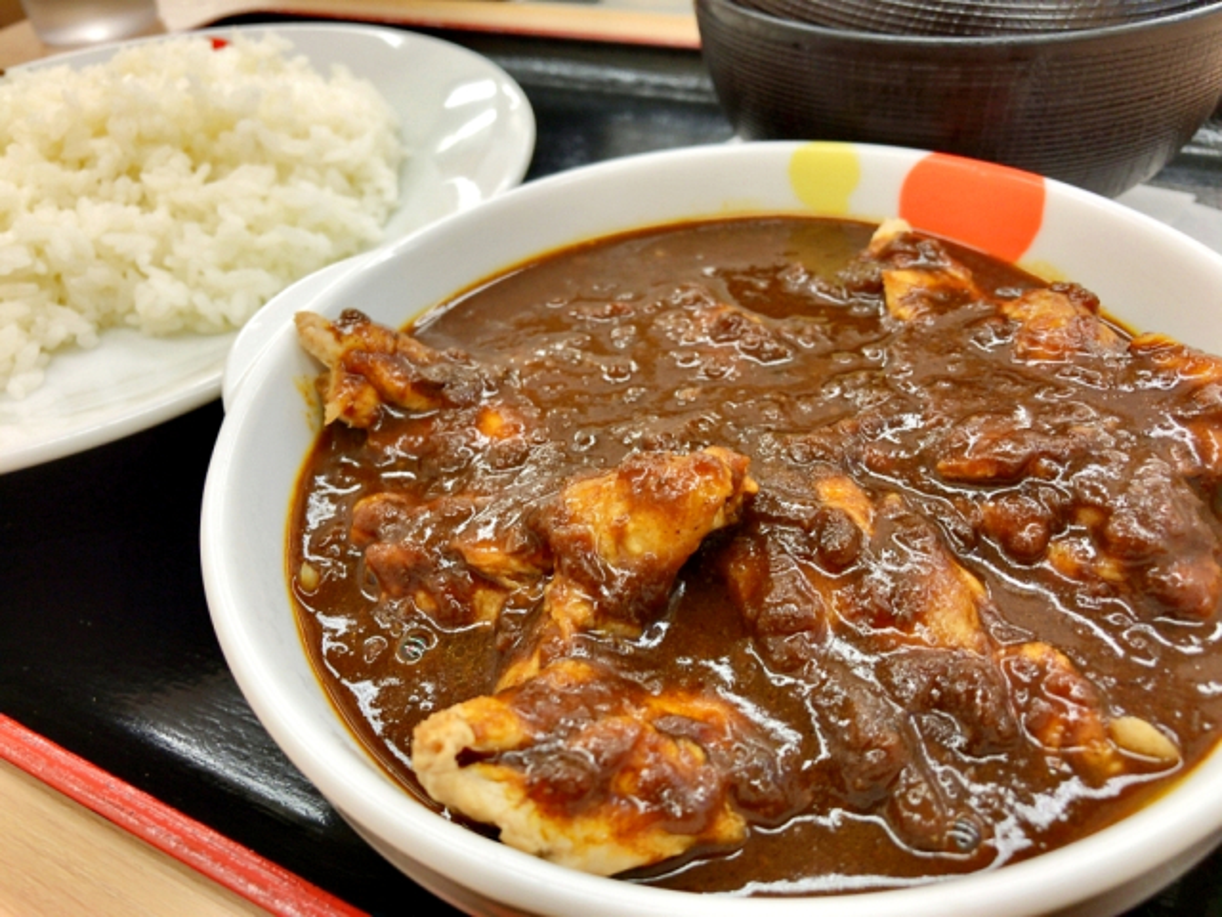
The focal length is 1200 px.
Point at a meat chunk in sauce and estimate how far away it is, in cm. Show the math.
Position in the image: (604, 770)
Endpoints: (417, 751), (791, 789)
Apparent size = √((791 - 417)² + (789 - 751)²) = 376 px
Real size ≈ 5.2 cm
Distance from the camera = focal length × real size / apparent size = 1200 × 5.2 / 376 = 16.6 cm
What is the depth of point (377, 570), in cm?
19.9
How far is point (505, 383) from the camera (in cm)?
23.6
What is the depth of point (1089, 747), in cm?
17.2
